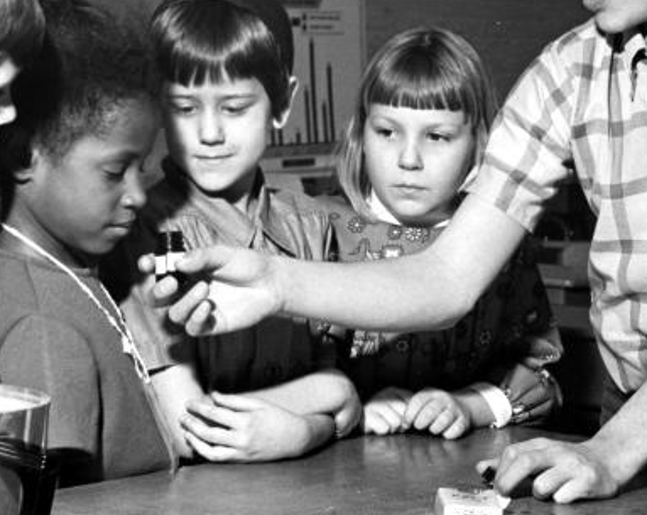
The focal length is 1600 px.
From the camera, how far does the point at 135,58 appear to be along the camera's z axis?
224 cm

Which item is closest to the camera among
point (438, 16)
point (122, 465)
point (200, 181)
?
point (122, 465)

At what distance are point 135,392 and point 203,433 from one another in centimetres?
11

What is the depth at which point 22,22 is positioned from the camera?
6.57ft

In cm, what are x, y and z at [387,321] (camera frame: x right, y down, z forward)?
(9, 9, 224)

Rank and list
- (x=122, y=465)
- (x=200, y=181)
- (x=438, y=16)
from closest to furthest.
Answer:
(x=122, y=465), (x=200, y=181), (x=438, y=16)

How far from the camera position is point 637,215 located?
7.61 feet

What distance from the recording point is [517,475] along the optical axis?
185cm

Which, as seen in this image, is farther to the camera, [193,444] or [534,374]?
[534,374]

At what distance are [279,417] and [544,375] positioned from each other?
0.71 meters

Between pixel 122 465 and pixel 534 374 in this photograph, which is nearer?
pixel 122 465

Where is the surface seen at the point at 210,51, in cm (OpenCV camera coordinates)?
(-17, -32, 245)

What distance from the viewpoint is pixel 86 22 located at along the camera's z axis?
223 centimetres

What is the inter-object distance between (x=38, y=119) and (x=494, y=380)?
902 millimetres

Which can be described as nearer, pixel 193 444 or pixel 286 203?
pixel 193 444

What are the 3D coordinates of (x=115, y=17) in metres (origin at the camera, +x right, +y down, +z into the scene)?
(-0.30, -0.34, 2.28)

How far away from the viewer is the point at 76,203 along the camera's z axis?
84.3 inches

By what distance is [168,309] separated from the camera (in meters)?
2.22

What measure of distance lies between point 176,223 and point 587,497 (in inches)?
32.1

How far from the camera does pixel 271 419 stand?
2103mm

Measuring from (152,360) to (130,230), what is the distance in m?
0.20

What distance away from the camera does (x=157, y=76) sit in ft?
7.58

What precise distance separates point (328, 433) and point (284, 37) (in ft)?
2.23
